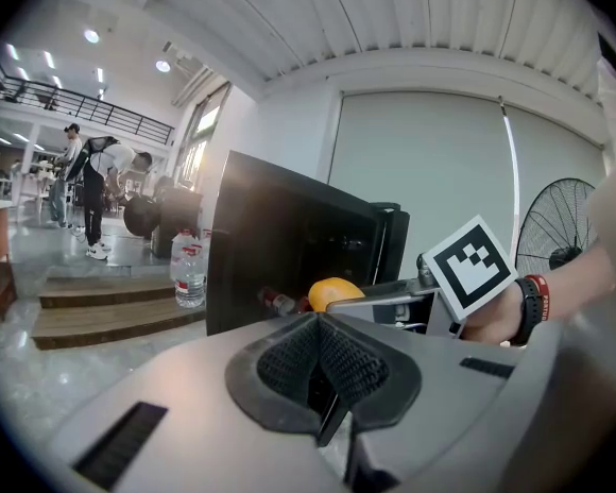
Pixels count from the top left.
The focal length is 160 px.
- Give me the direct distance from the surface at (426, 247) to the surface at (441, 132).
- 1.147 metres
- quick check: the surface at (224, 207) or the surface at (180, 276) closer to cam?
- the surface at (224, 207)
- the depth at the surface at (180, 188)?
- 1.693 metres
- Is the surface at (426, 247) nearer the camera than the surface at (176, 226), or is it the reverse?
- the surface at (426, 247)
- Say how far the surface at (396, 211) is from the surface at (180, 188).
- 2.381 metres
